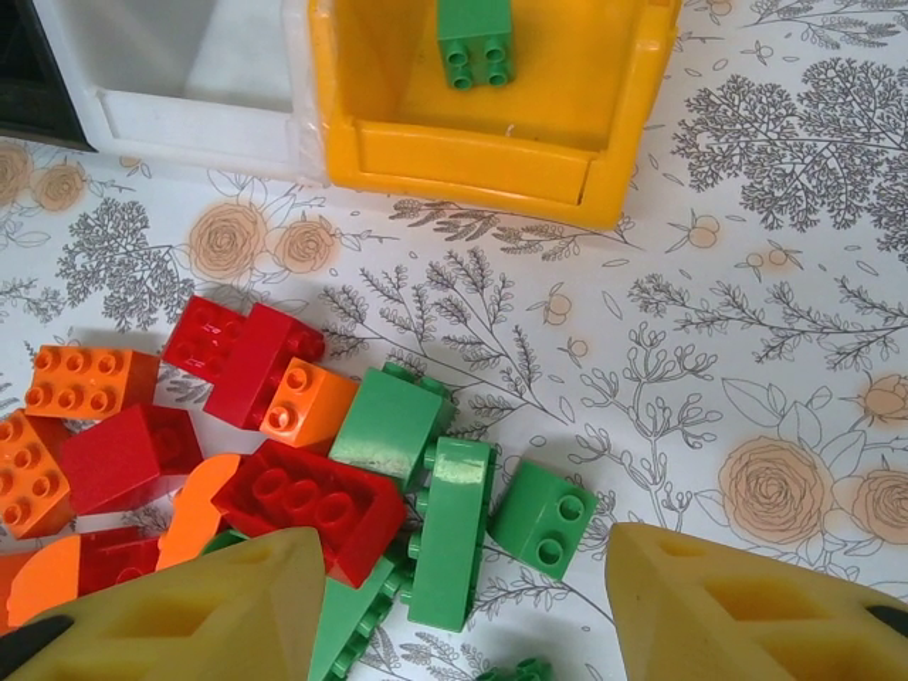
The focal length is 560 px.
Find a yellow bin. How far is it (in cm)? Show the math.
Pixel: (544, 145)
Edges: (321, 114), (647, 114)
Apparent size = 647 − 321 = 326 px
True size ≈ 12.0 cm
Distance = focal length × true size / apparent size = 560 × 12.0 / 326 = 20.6 cm
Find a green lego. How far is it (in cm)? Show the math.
Pixel: (474, 27)
Edges: (439, 46), (511, 42)
Apparent size = √((511 − 439)² + (46 − 42)²) = 72 px
True size ≈ 3.1 cm
Distance = focal length × true size / apparent size = 560 × 3.1 / 72 = 24.1 cm
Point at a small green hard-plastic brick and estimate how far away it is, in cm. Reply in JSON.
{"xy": [351, 610], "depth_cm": 19.0}
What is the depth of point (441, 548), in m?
0.190
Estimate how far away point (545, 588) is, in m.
0.212
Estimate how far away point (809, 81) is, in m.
0.239
